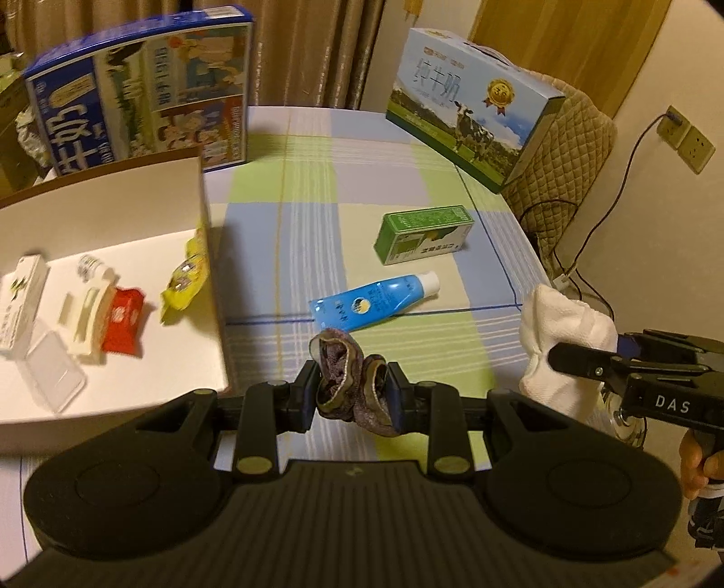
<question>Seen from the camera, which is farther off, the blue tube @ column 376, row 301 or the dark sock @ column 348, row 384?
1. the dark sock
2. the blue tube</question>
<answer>2</answer>
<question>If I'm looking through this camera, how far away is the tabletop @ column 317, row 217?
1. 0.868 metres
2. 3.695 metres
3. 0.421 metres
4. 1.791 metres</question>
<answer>3</answer>
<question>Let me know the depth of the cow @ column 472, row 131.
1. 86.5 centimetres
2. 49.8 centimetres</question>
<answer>2</answer>
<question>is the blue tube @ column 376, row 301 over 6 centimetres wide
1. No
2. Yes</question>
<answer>1</answer>
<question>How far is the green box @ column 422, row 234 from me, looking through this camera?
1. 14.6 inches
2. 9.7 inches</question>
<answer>1</answer>
